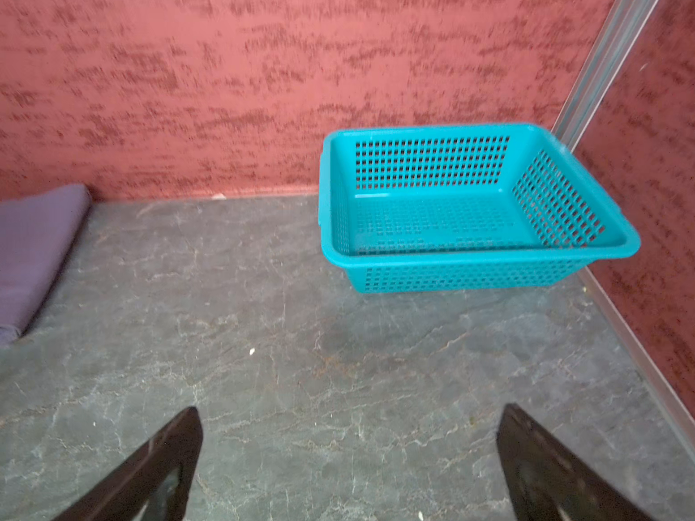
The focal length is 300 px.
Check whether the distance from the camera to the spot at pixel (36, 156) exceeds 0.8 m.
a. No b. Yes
a.
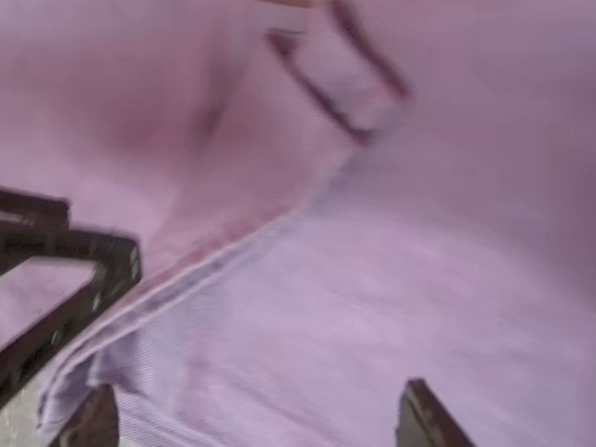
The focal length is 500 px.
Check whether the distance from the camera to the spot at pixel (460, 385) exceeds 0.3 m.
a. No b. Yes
a.
